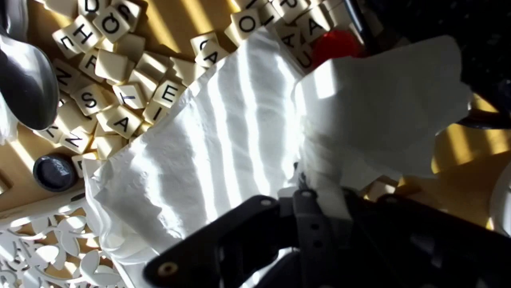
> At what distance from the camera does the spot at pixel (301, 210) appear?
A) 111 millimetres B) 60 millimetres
A
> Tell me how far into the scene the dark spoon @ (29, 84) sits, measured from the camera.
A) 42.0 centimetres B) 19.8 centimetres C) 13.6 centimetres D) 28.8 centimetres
B
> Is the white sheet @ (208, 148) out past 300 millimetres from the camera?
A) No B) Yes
A
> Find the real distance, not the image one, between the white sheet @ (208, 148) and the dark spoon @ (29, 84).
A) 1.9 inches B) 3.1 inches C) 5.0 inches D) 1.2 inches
C
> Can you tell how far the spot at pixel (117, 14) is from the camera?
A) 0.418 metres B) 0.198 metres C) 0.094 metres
B
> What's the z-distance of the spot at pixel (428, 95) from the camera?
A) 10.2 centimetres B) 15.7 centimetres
B
